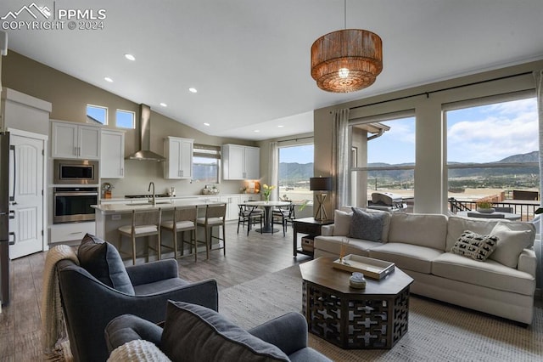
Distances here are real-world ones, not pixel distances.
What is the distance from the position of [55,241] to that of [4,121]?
232cm

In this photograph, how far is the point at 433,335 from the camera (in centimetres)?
233

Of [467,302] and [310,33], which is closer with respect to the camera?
[467,302]

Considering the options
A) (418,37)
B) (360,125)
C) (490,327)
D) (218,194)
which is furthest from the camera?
(218,194)

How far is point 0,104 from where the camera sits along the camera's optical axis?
12.7 feet

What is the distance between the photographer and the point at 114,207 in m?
3.95

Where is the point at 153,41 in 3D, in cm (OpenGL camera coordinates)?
(-181, 213, -407)

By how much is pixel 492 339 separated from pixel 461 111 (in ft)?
9.71

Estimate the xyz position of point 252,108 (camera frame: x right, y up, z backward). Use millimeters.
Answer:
(-420, 1595, -5852)

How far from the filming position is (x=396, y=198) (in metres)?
4.58

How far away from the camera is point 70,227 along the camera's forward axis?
5.34 metres

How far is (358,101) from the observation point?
4859mm

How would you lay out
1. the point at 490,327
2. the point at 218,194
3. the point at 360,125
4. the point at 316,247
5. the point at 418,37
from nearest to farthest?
the point at 490,327 → the point at 418,37 → the point at 316,247 → the point at 360,125 → the point at 218,194

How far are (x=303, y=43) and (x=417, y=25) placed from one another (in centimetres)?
136

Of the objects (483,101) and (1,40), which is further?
(483,101)

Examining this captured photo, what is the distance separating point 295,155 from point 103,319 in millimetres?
7520

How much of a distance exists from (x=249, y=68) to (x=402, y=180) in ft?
10.4

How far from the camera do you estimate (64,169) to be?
5.27 metres

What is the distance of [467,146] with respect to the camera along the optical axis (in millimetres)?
3818

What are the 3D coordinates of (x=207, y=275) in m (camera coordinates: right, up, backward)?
(-0.89, -1.32, -3.71)

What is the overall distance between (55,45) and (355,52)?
5326mm

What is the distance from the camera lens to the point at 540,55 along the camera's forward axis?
315 centimetres
